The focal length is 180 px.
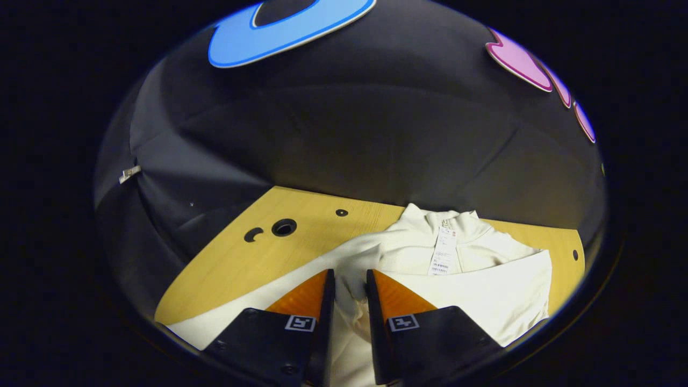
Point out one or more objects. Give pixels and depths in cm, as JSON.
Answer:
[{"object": "cream garment", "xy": [473, 279], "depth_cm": 18.2}, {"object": "table", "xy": [226, 269], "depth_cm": 25.8}]

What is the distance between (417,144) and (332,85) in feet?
0.48

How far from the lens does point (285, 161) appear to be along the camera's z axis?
0.32 meters

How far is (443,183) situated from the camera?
10.29 inches

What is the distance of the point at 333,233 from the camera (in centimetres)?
31.5

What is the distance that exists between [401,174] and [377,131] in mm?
95

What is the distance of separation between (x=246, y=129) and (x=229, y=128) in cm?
5.0

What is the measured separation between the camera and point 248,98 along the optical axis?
0.20 m

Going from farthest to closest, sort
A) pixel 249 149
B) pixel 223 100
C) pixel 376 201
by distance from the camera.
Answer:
1. pixel 376 201
2. pixel 249 149
3. pixel 223 100

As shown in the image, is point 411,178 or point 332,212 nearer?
point 411,178

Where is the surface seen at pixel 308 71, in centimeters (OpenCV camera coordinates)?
(-4.7, -18.4, 15.9)

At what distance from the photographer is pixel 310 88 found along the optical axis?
18.3 cm

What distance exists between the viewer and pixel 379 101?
0.18 m

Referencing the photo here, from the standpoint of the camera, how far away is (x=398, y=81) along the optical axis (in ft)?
0.49

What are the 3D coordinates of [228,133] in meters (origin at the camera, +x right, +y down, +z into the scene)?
(-0.237, -0.149, 0.266)

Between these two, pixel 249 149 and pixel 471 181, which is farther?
pixel 249 149

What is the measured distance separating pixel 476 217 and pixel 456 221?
5.3 cm

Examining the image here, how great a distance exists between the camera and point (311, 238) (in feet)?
1.01
